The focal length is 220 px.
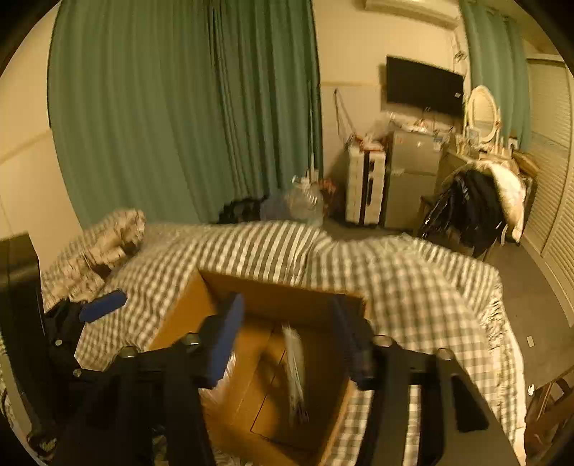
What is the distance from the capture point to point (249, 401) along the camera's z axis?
0.761ft

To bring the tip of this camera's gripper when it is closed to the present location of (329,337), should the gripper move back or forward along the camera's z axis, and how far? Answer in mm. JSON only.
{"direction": "forward", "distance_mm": 150}

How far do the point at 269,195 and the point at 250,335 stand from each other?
6.592 ft

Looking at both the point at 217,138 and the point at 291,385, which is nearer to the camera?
the point at 291,385

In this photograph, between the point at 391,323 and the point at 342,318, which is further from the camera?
the point at 391,323

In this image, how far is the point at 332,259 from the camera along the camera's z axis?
0.343m

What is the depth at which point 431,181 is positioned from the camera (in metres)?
1.389

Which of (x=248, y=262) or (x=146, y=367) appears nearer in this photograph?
(x=146, y=367)

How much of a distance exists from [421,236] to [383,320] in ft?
3.001

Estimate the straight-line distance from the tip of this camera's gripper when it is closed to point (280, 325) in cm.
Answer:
19.9

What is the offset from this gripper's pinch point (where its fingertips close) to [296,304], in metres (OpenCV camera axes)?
(0.010, 0.037, 0.119)

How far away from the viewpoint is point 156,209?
1.190m

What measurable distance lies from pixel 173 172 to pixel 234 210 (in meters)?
0.817

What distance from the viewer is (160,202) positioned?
1214 millimetres

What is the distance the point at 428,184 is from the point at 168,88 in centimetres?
200.1

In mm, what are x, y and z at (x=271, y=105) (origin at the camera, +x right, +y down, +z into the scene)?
(-139, -1220, 1744)

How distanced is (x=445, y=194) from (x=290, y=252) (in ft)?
3.010

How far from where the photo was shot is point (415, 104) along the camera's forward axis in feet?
4.420

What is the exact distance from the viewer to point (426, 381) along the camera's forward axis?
6.2 cm

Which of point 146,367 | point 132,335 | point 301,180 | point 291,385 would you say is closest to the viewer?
point 146,367

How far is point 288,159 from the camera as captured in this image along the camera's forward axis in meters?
2.002

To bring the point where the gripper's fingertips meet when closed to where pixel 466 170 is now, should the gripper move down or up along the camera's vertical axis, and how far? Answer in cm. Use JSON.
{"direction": "up", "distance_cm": 37.1}

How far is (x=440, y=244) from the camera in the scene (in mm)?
938

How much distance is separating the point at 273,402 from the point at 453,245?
1115 millimetres

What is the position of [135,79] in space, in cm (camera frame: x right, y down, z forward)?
(-86.5, -91.8, 78.1)

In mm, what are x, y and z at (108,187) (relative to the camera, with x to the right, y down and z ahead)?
(-906, -268, 834)

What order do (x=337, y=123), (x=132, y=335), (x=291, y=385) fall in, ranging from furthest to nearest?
(x=337, y=123)
(x=132, y=335)
(x=291, y=385)
